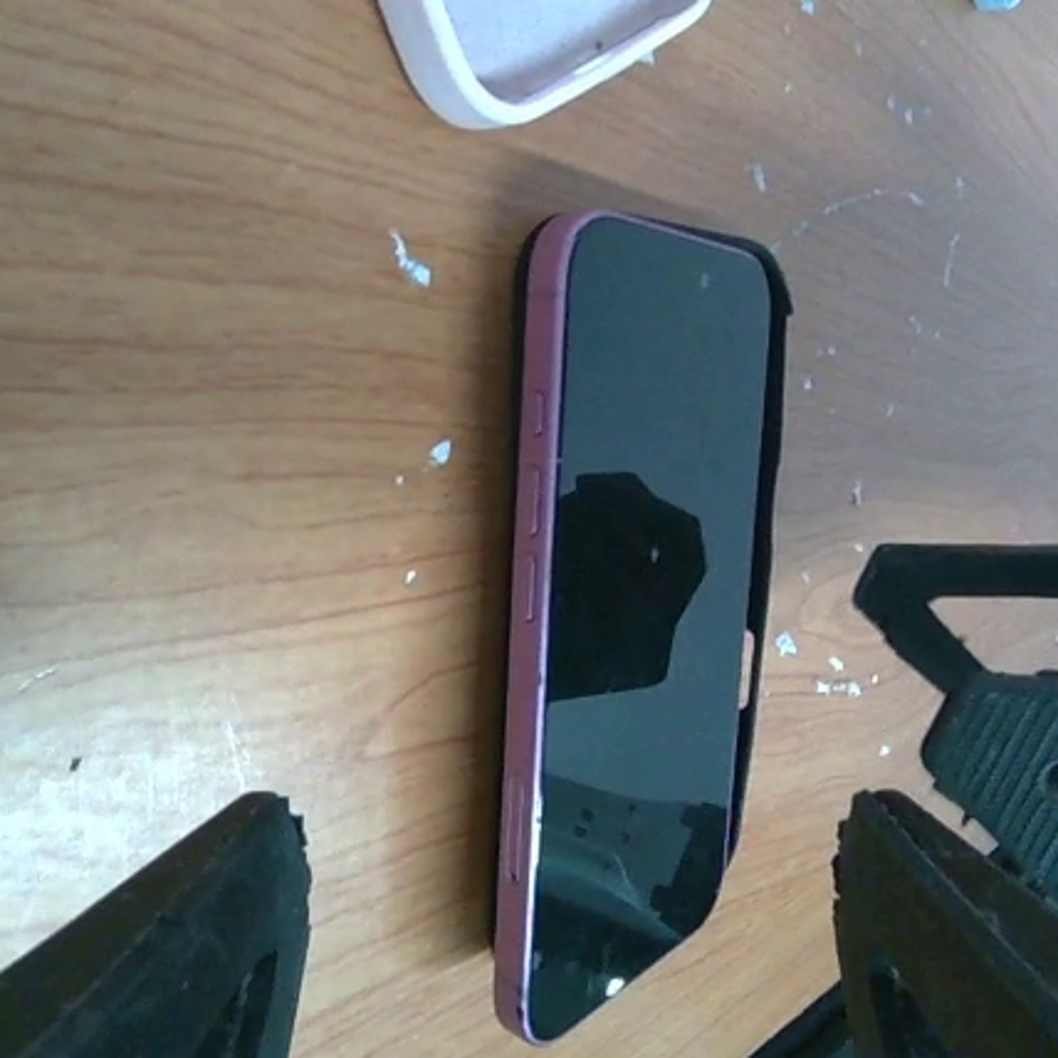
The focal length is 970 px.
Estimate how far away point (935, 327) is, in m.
0.31
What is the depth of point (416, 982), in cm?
17.6
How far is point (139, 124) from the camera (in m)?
0.12
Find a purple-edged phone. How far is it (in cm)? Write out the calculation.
Pixel: (651, 334)
Edges: (626, 986), (655, 222)
Span in the image = √((655 - 626)² + (986 - 222)²) = 765 px
Actual span ≈ 14.6 cm
Distance = focal length × actual span / span in the image = 970 × 14.6 / 765 = 18.5 cm
